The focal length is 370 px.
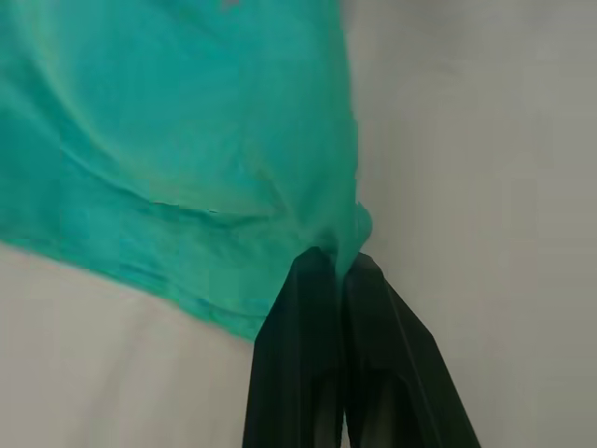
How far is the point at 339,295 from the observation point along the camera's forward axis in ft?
0.24

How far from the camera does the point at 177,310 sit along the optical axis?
0.16 m

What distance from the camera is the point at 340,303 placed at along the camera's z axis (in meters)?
0.07

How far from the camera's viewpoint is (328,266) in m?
0.08

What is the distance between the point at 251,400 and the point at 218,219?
3.32 inches

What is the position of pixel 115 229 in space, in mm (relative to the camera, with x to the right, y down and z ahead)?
(-82, 1, 164)

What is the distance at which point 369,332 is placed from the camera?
0.209ft

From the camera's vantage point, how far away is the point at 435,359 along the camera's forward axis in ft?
0.20

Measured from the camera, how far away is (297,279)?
0.237ft

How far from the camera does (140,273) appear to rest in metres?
0.16

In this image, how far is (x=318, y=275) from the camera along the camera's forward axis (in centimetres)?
7.4

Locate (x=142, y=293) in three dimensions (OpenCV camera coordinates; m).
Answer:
(-0.072, 0.031, 0.168)

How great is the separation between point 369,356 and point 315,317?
11 mm

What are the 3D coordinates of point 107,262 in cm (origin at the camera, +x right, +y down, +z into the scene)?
(-8.8, 1.7, 16.8)
